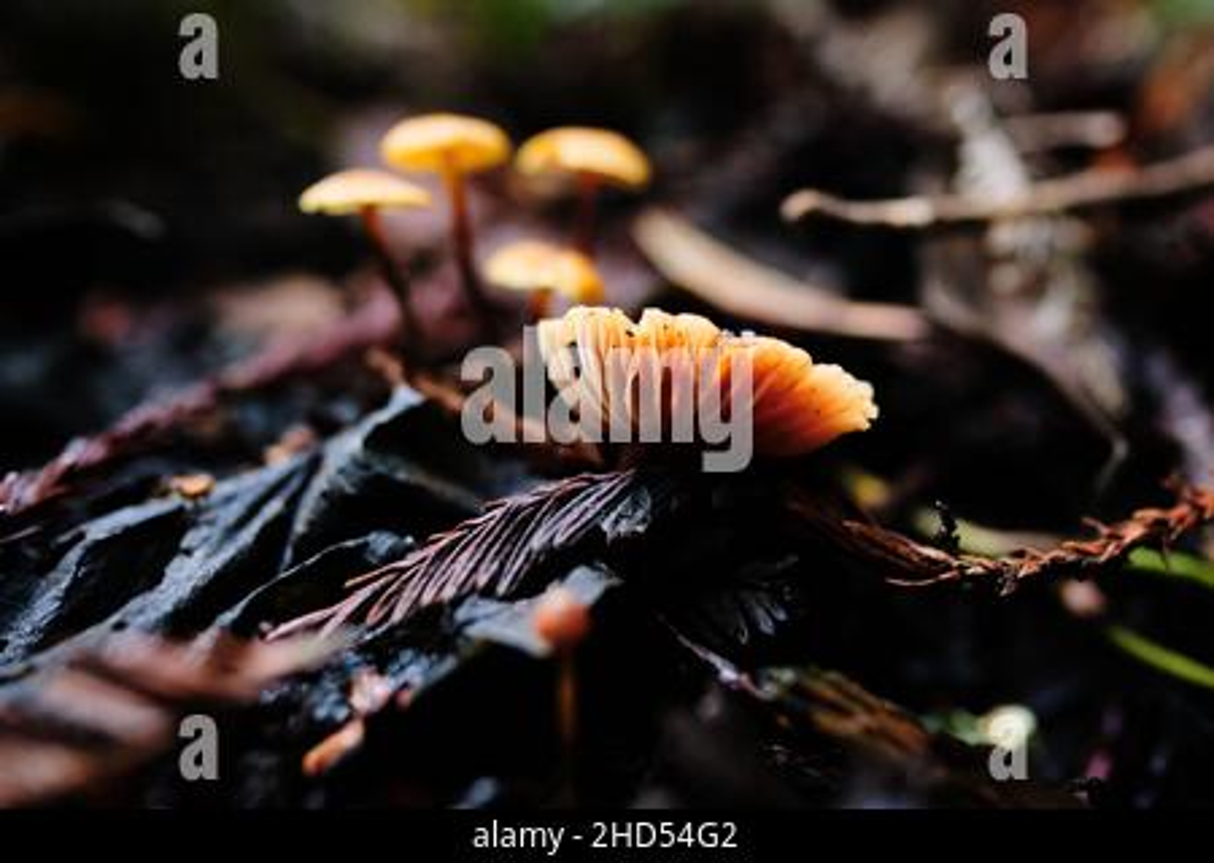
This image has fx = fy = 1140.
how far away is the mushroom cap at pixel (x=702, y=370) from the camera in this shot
It's 0.091m away.
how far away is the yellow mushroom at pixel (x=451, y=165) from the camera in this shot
It's 0.133m away.
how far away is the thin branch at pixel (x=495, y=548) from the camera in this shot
It's 0.092m away.
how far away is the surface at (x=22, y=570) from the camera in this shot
It's 0.098m away.
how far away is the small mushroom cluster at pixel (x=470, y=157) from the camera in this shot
It's 0.133m away.
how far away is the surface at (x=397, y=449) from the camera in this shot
It's 0.107m away.
